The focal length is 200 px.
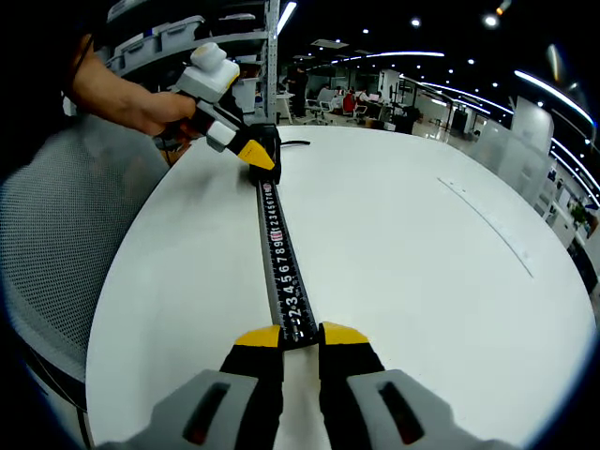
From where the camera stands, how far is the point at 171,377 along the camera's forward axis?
0.088m

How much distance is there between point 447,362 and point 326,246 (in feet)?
0.524

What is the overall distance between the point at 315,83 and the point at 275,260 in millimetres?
6419

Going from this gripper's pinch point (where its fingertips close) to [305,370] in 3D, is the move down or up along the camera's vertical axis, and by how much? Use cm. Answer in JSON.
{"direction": "down", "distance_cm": 2.8}

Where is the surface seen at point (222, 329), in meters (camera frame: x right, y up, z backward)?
(-0.060, -0.072, -0.125)

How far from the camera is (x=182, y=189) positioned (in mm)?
276

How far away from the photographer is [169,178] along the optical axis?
0.313 meters

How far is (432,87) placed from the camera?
3.822 metres

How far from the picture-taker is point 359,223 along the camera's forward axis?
225mm

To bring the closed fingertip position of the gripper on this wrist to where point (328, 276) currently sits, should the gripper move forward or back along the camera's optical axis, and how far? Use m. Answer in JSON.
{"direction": "forward", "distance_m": 0.042}

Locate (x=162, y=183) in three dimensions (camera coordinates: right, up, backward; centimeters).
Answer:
(-26.8, 9.3, -29.8)

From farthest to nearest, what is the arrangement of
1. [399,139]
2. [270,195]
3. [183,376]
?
[399,139] > [270,195] > [183,376]

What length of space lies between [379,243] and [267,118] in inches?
41.46

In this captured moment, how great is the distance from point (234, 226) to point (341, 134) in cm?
50.0

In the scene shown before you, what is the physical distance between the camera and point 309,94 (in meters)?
4.500

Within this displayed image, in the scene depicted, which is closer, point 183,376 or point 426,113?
point 183,376

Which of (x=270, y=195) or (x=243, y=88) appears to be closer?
(x=270, y=195)

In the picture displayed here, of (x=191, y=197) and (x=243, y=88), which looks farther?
(x=243, y=88)

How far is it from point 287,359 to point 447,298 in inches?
6.06

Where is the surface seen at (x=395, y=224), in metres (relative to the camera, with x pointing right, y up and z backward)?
(0.112, 0.009, -0.226)

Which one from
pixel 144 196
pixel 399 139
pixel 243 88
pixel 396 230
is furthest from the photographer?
pixel 243 88

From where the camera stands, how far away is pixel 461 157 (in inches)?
23.72

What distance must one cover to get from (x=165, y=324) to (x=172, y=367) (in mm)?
37

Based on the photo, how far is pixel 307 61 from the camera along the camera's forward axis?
173.70 inches

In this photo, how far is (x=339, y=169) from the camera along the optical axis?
34.2 cm

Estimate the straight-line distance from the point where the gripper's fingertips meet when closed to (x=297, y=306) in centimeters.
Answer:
1.5

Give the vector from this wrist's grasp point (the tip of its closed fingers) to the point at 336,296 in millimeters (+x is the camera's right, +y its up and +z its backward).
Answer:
(22, 10, -27)
